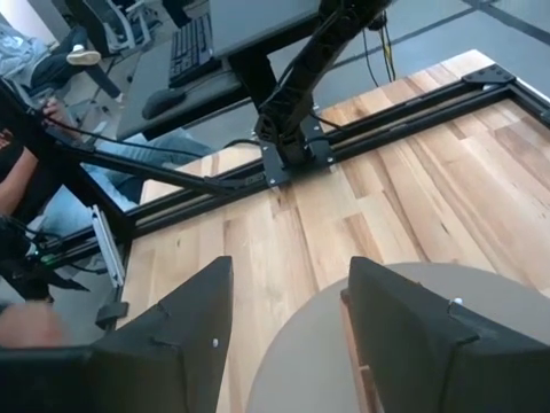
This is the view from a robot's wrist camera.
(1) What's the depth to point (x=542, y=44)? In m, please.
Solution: roughly 2.038 m
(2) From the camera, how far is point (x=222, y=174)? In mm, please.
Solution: roughly 733 mm
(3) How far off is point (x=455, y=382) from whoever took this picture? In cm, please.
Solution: roughly 6.1 cm
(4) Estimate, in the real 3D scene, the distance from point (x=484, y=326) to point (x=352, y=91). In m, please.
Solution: roughly 2.363 m
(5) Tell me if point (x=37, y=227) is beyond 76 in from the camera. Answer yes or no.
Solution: no
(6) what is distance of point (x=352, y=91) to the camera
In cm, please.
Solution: roughly 227.5 cm
